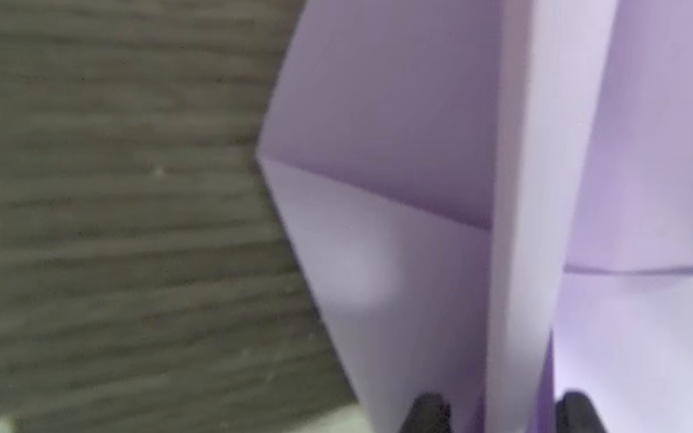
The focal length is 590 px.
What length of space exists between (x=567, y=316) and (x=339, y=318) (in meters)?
0.040

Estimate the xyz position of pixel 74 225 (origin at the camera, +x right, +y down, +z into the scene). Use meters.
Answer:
(-0.032, 0.000, 0.084)

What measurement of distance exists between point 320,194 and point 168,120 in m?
0.022

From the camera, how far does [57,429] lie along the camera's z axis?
9.6 cm

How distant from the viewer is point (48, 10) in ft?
0.237

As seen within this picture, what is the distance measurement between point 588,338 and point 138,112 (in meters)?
0.080

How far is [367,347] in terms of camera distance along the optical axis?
0.101 m

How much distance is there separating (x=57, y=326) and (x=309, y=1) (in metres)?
0.050

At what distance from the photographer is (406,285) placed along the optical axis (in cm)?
9.5

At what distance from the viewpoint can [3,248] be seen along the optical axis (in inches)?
3.27

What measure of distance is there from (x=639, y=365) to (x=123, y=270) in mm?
88

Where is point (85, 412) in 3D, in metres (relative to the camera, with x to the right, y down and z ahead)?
(-0.033, 0.023, 0.096)

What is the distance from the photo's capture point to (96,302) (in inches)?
3.52

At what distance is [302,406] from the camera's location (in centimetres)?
10.7

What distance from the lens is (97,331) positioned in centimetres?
9.1

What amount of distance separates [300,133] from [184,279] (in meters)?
0.024

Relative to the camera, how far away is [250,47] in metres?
0.079

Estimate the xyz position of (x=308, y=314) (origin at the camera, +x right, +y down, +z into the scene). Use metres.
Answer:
(-0.005, 0.013, 0.099)
